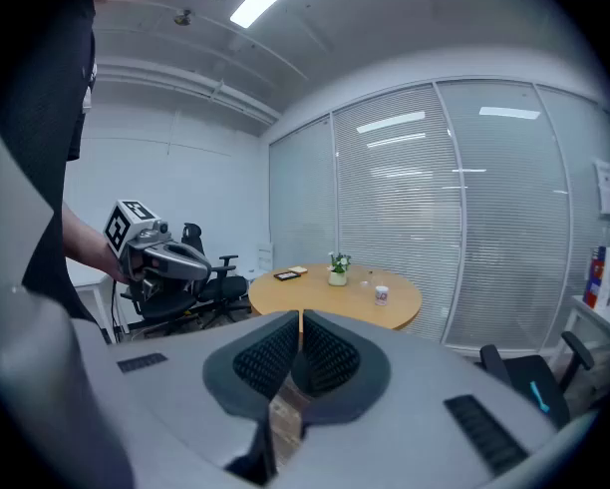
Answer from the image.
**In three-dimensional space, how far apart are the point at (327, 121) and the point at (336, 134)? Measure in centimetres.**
Around 25 cm

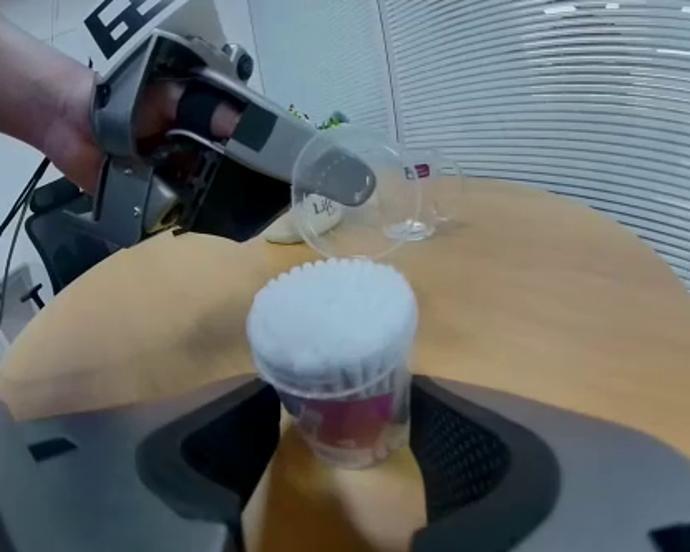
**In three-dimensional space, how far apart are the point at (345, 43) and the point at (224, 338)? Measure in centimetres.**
Around 115 cm

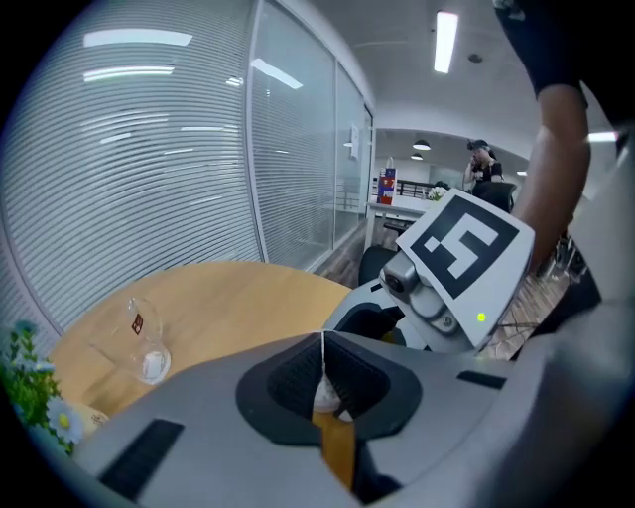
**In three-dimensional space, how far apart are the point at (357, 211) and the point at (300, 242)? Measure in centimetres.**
Around 178 cm

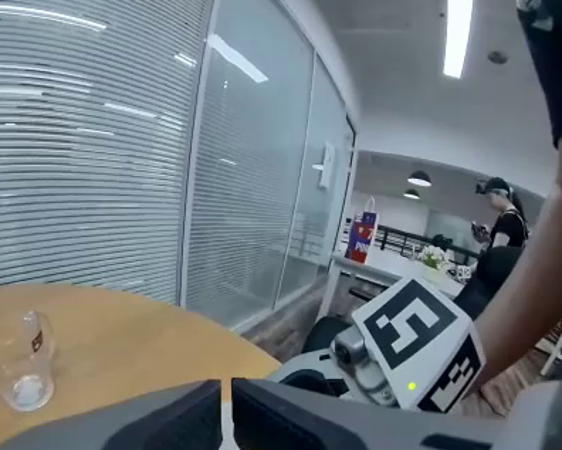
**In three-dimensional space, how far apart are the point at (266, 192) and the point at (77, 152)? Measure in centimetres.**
Around 107 cm

